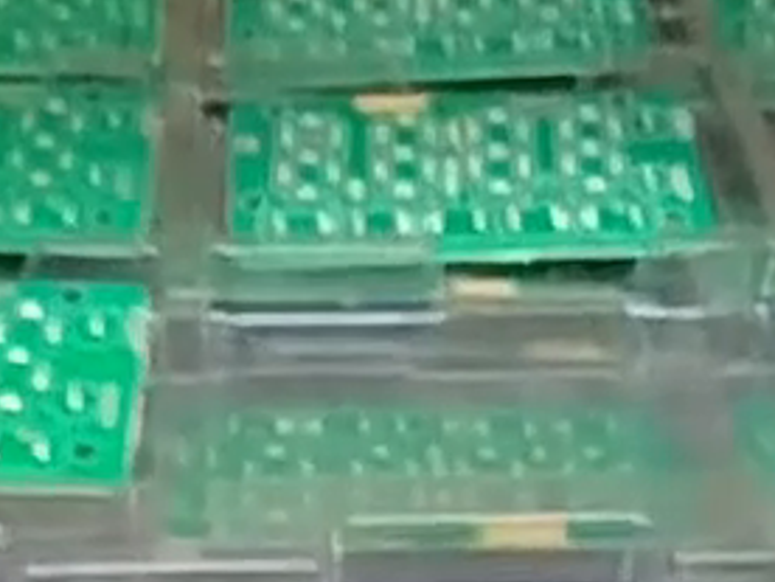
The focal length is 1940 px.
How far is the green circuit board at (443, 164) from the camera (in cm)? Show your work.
Endpoints: (230, 174), (703, 174)
True size ≈ 9.5 cm
Size in the image = 703 - 230 = 473 px
Distance from the camera = focal length × true size / size in the image = 1940 × 9.5 / 473 = 39.0 cm
